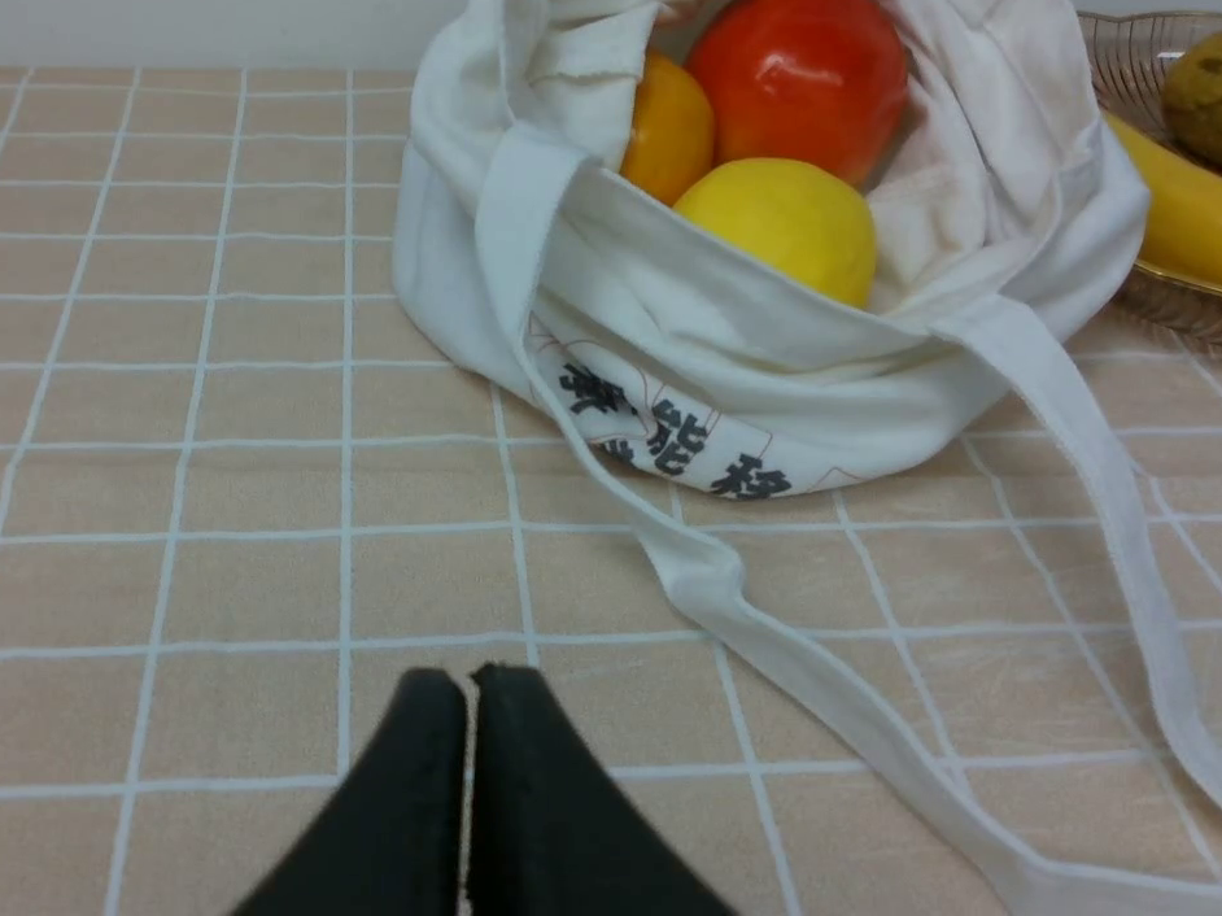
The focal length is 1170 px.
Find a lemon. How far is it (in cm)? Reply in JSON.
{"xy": [775, 206], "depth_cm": 33.2}
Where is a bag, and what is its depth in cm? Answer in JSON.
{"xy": [758, 392], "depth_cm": 30.1}
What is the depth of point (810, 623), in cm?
30.2
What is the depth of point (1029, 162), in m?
0.358
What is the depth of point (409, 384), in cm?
36.8
